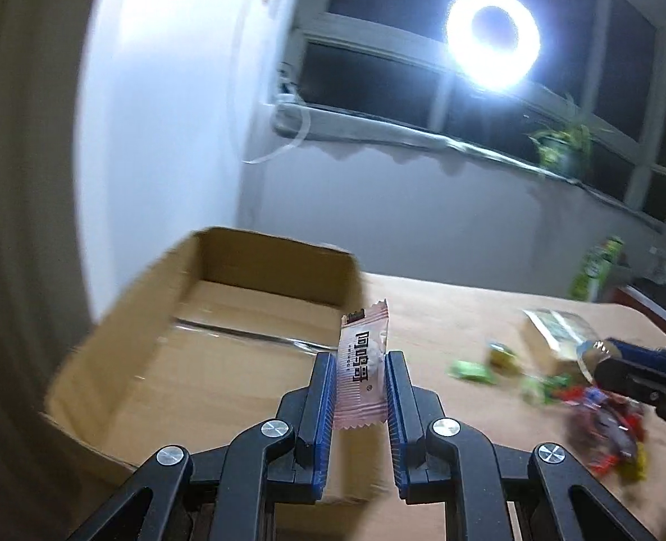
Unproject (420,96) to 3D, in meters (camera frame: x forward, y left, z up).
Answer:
(1.446, -0.401, 0.823)

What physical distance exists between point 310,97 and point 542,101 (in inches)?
47.56

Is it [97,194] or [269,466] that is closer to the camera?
[269,466]

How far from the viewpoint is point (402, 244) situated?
89.0cm

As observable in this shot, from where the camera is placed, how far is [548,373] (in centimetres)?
30.4

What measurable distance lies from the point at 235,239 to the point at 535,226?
2.987 ft

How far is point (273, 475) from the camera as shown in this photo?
66 mm

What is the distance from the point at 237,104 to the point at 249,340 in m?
0.43

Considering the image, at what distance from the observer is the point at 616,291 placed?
32.69 inches

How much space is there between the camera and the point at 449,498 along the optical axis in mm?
63

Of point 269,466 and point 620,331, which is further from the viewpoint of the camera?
point 620,331

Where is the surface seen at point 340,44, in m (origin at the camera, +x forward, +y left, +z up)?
(1.298, -0.012, 1.002)

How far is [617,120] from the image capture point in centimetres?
145.5

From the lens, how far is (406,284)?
0.44 m

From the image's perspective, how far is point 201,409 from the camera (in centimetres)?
20.9

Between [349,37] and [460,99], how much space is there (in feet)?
1.98

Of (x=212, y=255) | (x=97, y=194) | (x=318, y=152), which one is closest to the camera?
(x=97, y=194)

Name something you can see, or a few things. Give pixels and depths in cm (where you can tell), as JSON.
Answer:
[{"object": "green carton", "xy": [597, 268], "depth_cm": 92.3}, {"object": "clear packet", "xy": [557, 333]}, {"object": "open cardboard box", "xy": [232, 260], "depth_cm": 34.4}, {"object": "ring light", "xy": [493, 38]}, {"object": "wooden table", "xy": [451, 305], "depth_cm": 41.3}]
